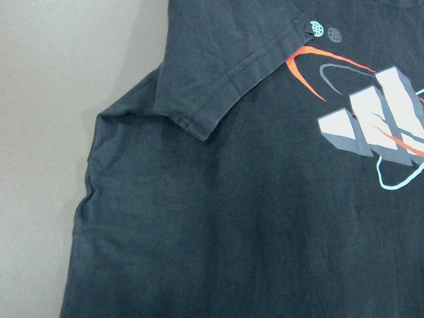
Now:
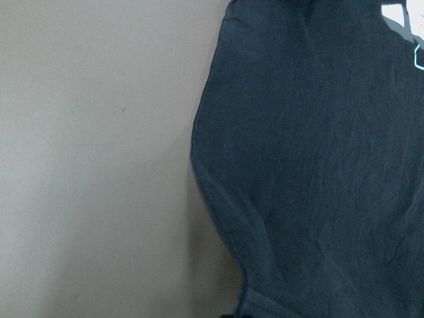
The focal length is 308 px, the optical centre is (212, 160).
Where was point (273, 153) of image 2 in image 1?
out of view
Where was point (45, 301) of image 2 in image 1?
out of view
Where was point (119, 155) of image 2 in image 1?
out of view
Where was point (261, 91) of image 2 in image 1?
out of view
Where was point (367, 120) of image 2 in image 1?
out of view
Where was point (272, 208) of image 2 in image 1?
out of view
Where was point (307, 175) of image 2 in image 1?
out of view
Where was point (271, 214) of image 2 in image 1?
out of view
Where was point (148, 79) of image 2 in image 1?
out of view
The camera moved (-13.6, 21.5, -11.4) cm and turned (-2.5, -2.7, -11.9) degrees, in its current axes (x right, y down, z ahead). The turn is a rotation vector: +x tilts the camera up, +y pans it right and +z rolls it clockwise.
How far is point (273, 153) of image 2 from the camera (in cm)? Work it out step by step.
Match in image 1: out of view, so can't triangulate
Estimated depth ≈ 28.8 cm
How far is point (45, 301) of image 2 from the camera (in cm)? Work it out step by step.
Match in image 1: out of view, so can't triangulate
Estimated depth ≈ 22.9 cm
